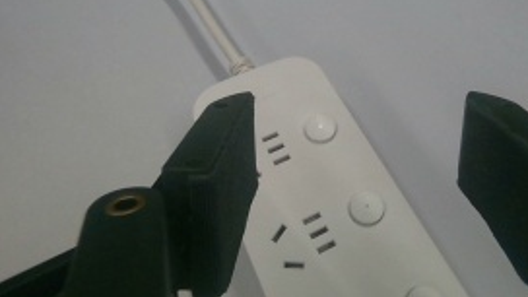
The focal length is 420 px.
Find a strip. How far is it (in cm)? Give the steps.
Location: (340, 222)
Opposite edges: (255, 269), (391, 180)
Span in the image = √((391 - 255)² + (269 - 180)²) = 163 px
Actual span ≈ 6.6 cm
Distance = focal length · actual span / span in the image = 420 · 6.6 / 163 = 17.0 cm
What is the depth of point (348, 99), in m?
0.241
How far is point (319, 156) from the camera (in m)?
0.186
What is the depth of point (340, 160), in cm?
18.5
